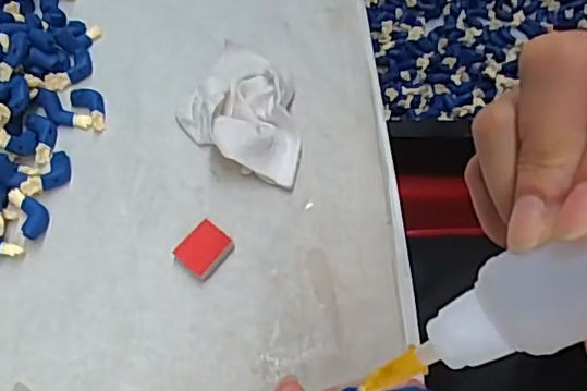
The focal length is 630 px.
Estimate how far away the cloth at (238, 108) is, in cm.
30.9
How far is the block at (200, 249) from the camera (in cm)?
27.7
